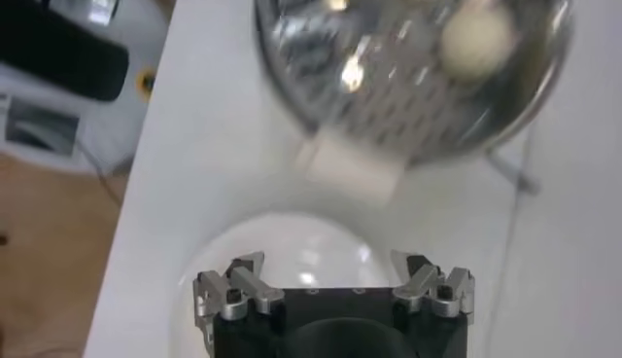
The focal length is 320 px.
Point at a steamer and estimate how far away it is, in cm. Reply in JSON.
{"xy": [408, 98], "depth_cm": 33.8}
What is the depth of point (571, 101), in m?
0.528
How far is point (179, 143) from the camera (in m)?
0.440
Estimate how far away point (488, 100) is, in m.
0.348
